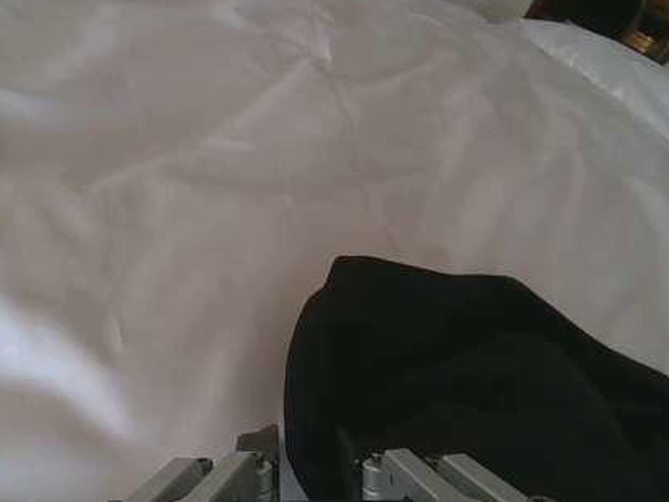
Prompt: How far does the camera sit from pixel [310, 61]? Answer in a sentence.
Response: The distance from the camera to pixel [310, 61] is 61cm.

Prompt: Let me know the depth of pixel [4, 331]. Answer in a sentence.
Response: Along the camera's viewing axis, pixel [4, 331] is 20cm out.

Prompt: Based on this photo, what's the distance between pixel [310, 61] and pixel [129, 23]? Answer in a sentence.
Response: The vector from pixel [310, 61] to pixel [129, 23] has a length of 18cm.

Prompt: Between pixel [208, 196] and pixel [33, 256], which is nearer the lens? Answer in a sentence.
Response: Checking pixel [33, 256] against pixel [208, 196], the one with less depth is pixel [33, 256].

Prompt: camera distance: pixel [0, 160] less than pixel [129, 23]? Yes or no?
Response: Yes

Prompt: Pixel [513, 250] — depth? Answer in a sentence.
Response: As far as I can tell, pixel [513, 250] is 46cm from the camera.

